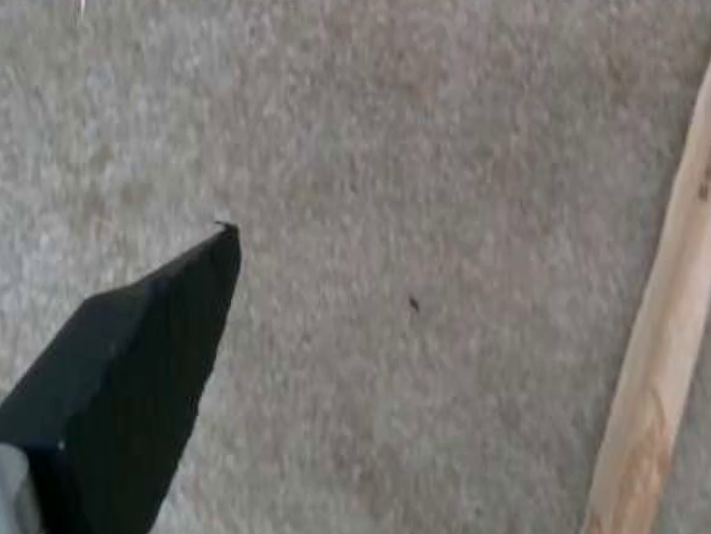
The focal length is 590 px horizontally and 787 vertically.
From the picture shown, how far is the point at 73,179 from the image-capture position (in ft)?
0.668

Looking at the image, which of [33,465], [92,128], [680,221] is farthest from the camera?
[92,128]

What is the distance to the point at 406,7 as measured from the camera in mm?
178

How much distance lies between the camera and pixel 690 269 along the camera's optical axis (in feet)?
0.512

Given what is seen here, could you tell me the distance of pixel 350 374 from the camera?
0.632ft

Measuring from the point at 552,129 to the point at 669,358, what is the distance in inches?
2.36

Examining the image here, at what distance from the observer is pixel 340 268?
19.0 cm

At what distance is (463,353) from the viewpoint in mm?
184

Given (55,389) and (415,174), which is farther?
(415,174)

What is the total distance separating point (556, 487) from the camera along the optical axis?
18.0 centimetres

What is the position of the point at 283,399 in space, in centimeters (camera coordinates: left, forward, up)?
(2.3, 19.9, -3.2)

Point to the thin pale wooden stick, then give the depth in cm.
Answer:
(704,202), 15.5 cm

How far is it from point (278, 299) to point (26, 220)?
84mm

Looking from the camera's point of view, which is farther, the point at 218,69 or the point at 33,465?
the point at 218,69

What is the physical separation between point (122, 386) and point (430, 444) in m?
0.120

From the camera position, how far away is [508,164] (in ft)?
0.574

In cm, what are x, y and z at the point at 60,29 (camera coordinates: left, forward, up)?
(9.2, 19.8, 5.6)

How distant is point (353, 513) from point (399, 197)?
0.260ft
